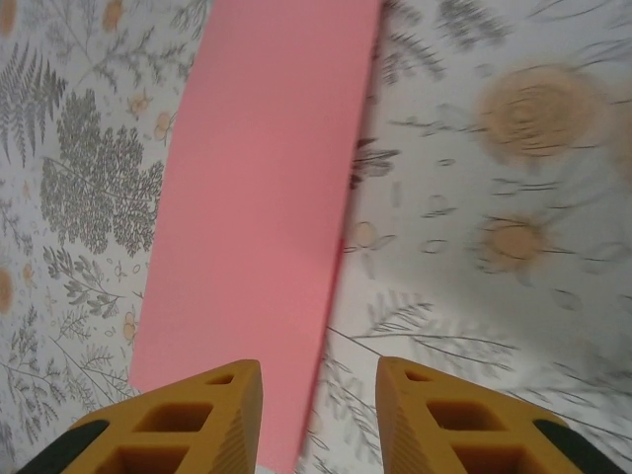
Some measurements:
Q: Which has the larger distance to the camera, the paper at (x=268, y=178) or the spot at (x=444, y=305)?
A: the paper at (x=268, y=178)
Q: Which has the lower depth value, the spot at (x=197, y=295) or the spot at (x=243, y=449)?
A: the spot at (x=243, y=449)
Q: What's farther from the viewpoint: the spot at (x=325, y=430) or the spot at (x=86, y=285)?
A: the spot at (x=86, y=285)
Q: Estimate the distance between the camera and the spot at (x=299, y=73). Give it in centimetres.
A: approx. 15.3 cm
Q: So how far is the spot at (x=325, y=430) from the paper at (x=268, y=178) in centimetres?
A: approx. 10.2 cm
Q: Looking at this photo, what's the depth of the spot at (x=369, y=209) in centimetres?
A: approx. 14.1 cm
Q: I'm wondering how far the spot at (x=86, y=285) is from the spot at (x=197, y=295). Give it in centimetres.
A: approx. 12.4 cm
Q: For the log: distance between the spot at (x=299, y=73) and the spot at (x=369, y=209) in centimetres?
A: approx. 6.2 cm
